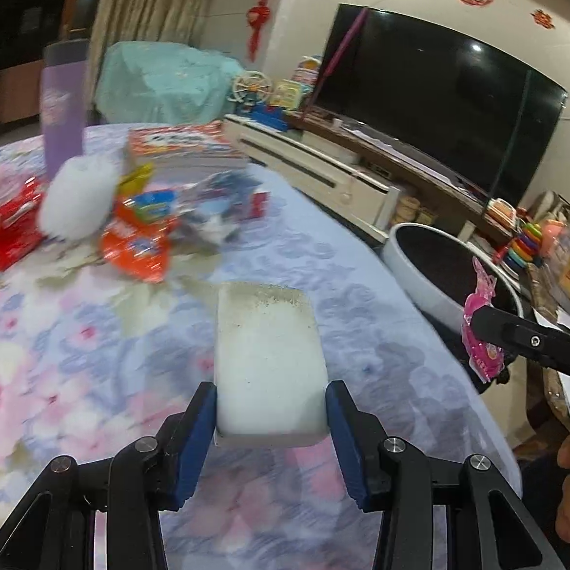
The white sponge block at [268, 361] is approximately 4.7 centimeters in width.
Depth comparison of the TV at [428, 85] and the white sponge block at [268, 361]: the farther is the TV.
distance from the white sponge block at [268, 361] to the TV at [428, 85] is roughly 149.2 centimeters
